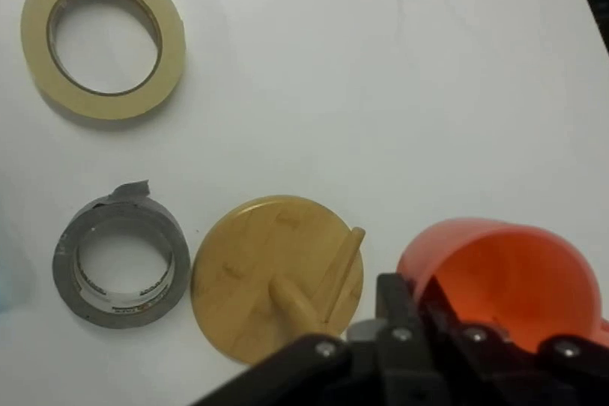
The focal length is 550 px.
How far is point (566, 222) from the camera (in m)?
0.597
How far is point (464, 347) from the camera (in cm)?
12.3
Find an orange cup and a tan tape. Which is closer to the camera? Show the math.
Orange cup: pixel (514, 277), depth ≈ 18.9 cm
Tan tape: pixel (118, 108), depth ≈ 42.5 cm
Compare the depths: 18.9 < 42.5
Closer: orange cup
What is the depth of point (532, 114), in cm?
55.4
